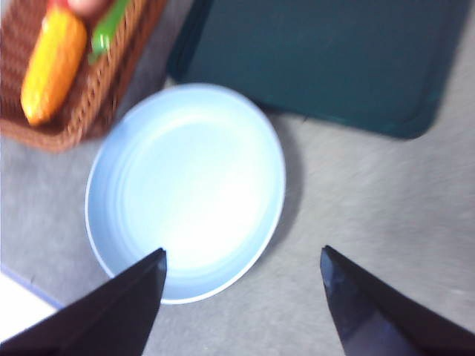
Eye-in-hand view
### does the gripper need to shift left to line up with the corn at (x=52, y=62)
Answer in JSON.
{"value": true}

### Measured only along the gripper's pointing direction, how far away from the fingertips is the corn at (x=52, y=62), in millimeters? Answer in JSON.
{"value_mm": 293}

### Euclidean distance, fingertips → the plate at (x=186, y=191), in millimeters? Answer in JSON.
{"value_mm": 209}

